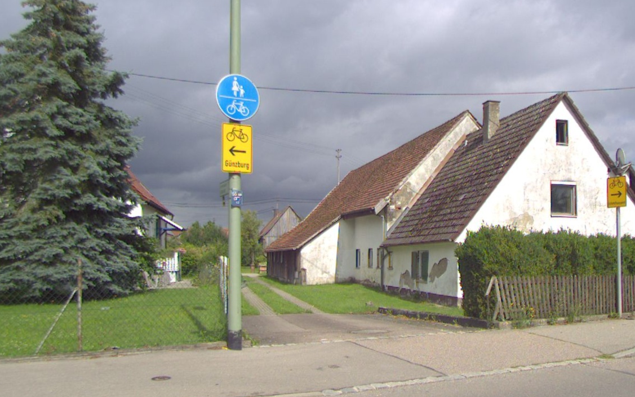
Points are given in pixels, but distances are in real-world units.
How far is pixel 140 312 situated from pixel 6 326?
2990mm

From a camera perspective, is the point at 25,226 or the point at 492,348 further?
the point at 25,226

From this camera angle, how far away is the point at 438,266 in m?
19.9

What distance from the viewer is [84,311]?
14.2 meters

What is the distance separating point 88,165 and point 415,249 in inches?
483

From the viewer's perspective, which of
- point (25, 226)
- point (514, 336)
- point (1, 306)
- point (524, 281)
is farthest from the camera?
point (25, 226)

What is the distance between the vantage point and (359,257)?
29.4 metres

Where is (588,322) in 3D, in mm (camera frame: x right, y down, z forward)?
(4990, 2191, 9816)

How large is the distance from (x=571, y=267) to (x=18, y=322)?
40.9ft

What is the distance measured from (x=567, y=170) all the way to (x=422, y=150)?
7907 millimetres

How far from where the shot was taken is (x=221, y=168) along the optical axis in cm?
743

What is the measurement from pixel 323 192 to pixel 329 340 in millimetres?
38899

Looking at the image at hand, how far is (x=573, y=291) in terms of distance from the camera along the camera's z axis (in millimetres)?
10917

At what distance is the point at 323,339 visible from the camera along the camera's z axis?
8127 mm

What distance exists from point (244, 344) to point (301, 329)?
7.98ft

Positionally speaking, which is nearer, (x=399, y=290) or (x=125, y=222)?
(x=125, y=222)

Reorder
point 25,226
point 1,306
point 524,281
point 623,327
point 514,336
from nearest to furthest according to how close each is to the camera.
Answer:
point 514,336, point 623,327, point 524,281, point 1,306, point 25,226

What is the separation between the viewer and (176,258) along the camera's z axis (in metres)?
31.6

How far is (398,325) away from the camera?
10.3 m

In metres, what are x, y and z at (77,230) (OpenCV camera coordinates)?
(-7.58, 1.01, 17.99)

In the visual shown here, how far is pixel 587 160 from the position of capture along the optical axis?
20.2 m

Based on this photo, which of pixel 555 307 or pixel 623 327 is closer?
pixel 623 327

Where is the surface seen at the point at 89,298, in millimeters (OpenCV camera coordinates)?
(-7403, 3131, 18264)
